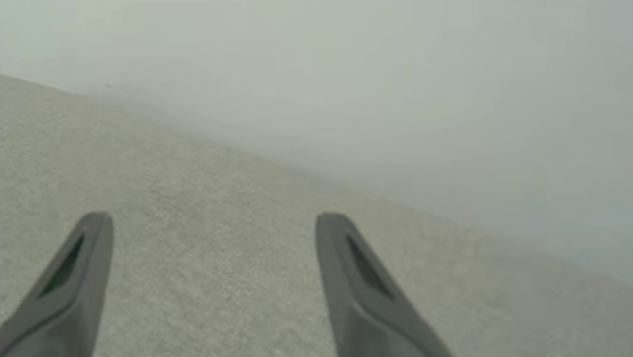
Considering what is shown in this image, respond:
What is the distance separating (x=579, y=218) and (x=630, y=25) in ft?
0.498

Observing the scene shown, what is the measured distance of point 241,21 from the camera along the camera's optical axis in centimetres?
52.2

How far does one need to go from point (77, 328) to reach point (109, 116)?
0.399m

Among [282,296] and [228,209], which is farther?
[228,209]

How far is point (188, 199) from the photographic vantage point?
320 mm

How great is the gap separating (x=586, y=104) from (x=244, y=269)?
0.989 feet

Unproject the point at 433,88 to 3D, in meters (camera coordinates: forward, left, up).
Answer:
(0.470, -0.096, 0.076)

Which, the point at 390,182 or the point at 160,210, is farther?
the point at 390,182

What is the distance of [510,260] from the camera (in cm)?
32.2

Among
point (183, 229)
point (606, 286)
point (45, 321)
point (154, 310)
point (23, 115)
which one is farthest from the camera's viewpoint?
point (23, 115)

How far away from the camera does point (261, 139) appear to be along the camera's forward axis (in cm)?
56.8

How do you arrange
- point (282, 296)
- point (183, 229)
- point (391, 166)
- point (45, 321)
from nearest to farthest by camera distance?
point (45, 321) < point (282, 296) < point (183, 229) < point (391, 166)

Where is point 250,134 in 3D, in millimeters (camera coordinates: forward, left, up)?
(572, 73, 50)

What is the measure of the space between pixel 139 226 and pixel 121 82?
408 millimetres

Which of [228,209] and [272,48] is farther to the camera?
[272,48]

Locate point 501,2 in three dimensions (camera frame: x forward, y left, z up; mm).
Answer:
(423, -134, 131)

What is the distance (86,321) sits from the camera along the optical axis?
0.257 feet

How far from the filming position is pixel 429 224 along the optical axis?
0.346m

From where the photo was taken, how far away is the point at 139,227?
285 mm

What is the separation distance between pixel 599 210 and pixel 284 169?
0.833 feet

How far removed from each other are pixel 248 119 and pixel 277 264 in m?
0.316

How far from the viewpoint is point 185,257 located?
268 mm

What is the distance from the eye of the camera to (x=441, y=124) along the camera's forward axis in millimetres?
481
